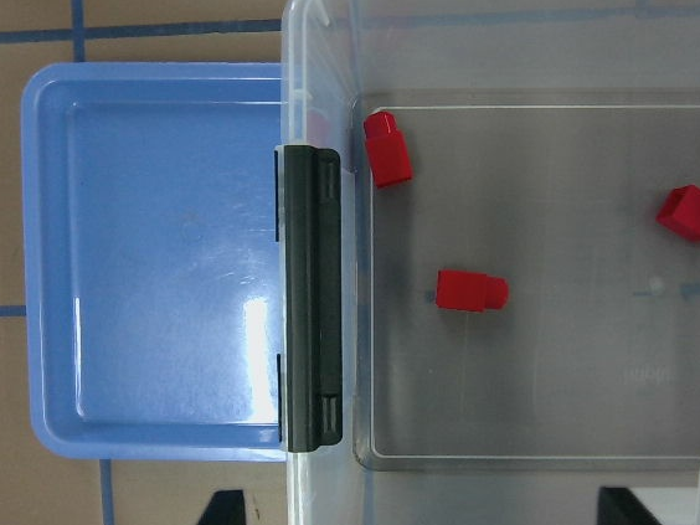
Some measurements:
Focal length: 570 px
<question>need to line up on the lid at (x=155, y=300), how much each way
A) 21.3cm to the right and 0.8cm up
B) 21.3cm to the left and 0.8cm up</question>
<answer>B</answer>
